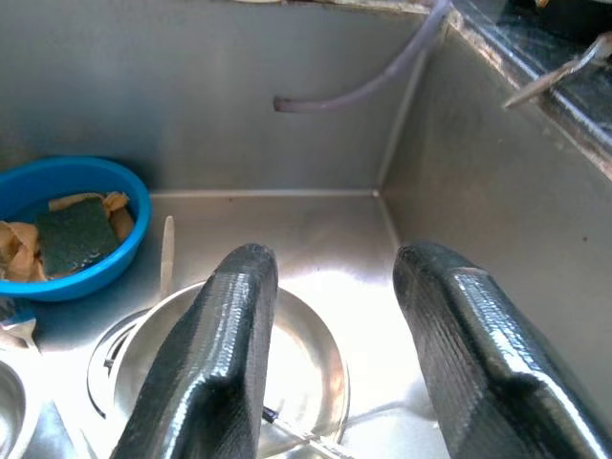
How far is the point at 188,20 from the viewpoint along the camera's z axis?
0.321 meters

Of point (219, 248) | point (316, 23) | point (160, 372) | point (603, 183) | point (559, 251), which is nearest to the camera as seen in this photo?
point (160, 372)

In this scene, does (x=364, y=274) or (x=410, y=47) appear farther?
(x=364, y=274)

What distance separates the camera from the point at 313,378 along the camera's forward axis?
1.055 feet

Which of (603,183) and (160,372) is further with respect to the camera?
(603,183)

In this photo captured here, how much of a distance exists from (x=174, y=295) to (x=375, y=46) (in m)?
0.294

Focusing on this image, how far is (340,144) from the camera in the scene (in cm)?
43.5

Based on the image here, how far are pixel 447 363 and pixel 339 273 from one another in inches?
13.27

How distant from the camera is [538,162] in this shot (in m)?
0.236

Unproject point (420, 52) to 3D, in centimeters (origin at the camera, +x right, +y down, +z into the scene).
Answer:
(10.6, -16.9, 36.1)

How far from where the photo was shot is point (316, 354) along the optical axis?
32.4cm

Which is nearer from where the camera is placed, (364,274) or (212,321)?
(212,321)

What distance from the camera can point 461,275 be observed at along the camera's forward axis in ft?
0.237

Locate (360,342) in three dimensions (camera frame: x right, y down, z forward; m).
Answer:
(0.047, 0.108, 0.356)

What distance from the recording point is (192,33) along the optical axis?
32.8 centimetres

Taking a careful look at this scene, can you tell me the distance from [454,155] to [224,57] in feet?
0.739

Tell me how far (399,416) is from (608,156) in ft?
0.801

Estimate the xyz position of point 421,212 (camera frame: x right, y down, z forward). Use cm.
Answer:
(11.4, -1.5, 38.8)

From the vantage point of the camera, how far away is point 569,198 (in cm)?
21.6

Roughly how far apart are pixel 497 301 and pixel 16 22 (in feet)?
1.316

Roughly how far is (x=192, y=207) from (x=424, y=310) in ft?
1.285

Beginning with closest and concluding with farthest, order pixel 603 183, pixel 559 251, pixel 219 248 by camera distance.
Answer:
1. pixel 603 183
2. pixel 559 251
3. pixel 219 248

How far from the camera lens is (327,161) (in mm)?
448
